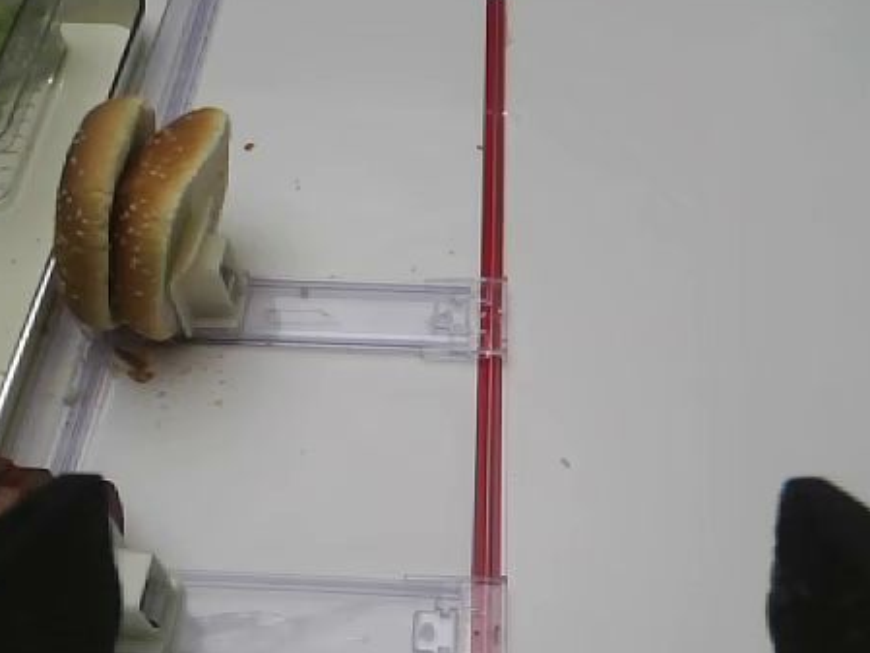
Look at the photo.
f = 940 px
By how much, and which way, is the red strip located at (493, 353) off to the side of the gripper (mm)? right: 22 mm
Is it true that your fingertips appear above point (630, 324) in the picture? no
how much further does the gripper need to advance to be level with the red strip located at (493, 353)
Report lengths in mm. ~260 mm
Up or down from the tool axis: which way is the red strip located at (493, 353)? down
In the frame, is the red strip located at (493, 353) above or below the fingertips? above
